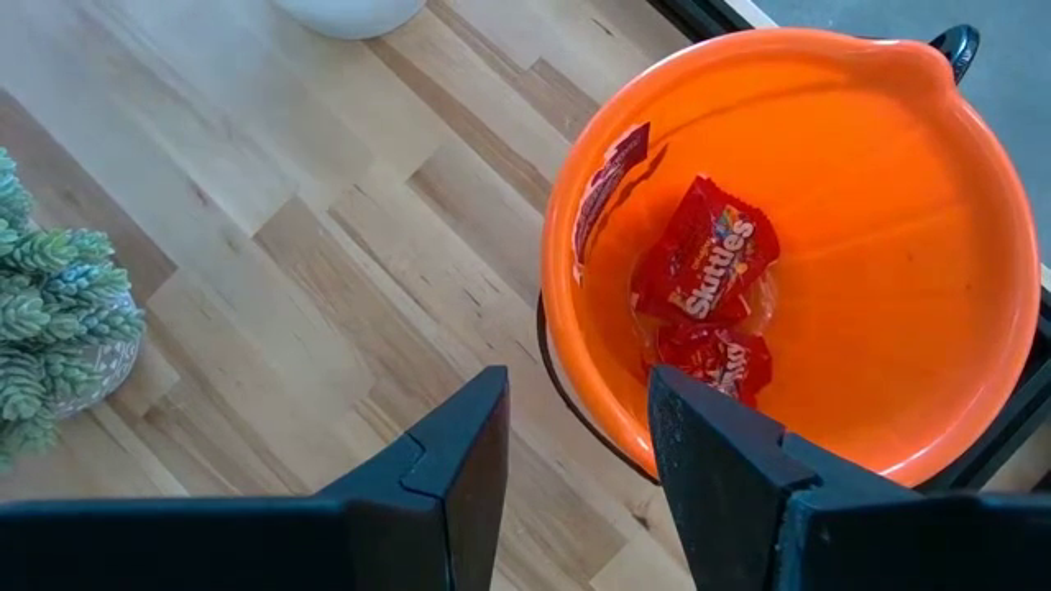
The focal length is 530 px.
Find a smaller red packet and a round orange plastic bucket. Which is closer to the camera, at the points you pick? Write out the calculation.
Smaller red packet: at (720, 353), depth ≈ 28.3 cm
Round orange plastic bucket: at (823, 117), depth ≈ 21.0 cm
Depths: 21.0 < 28.3
Answer: round orange plastic bucket
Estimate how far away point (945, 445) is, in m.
0.175
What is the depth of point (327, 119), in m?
0.327
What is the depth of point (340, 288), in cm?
32.0
